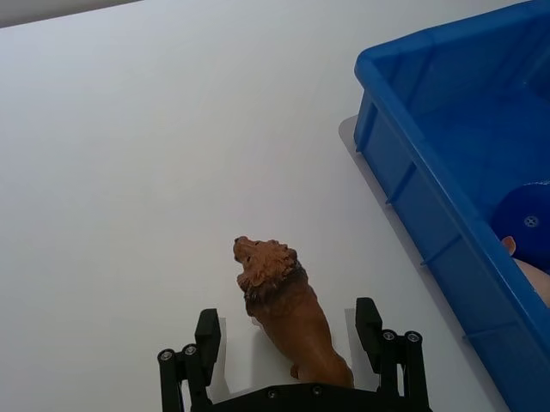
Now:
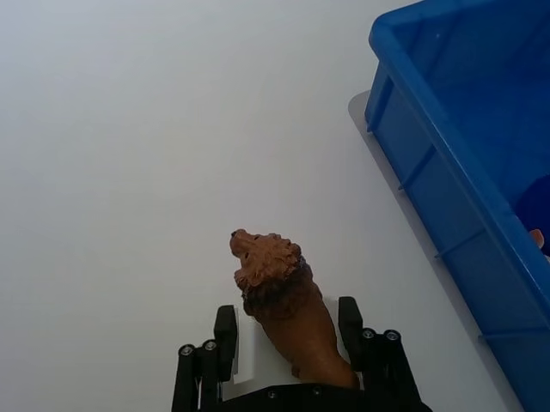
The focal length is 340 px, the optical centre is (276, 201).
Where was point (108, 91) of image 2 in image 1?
[117, 116]
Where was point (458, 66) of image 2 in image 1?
[435, 93]
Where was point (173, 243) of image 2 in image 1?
[178, 255]
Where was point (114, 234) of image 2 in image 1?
[123, 248]
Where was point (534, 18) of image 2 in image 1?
[498, 52]
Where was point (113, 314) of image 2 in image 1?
[123, 322]
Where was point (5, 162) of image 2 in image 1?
[21, 182]
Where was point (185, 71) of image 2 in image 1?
[188, 98]
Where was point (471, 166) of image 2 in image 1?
[445, 179]
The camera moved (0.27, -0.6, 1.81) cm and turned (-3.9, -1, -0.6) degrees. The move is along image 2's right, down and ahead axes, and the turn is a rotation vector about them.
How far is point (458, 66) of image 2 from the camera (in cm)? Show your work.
In image 1: (435, 93)
Lens distortion: small
With the camera's turn undone = (435, 93) rotated by (3.9, 1, 0.6) degrees = (448, 68)
Parallax in x = 448 − 458 = -10 px
Pixels from centre = 448 − 276 = 172 px
Depth = (focal length × move right − pixels from centre × move ahead) / parallax = (340 × 0.27 − 172 × 1.81) / (-10) = (91.8 − 311.32) / (-10) = -219.52 / (-10) = 22.0 cm
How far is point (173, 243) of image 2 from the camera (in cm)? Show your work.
In image 1: (178, 255)
Lens distortion: small
With the camera's turn undone = (178, 255) rotated by (3.9, 1, 0.6) degrees = (185, 230)
Parallax in y = 230 − 243 = -13 px
Pixels from centre = 230 − 201 = 29 px
Depth = (focal length × move down − pixels from centre × move ahead) / parallax = (340 × (-0.6) − 29 × 1.81) / (-13) = (-204 − 52.49) / (-13) = -256.49 / (-13) = 19.7 cm
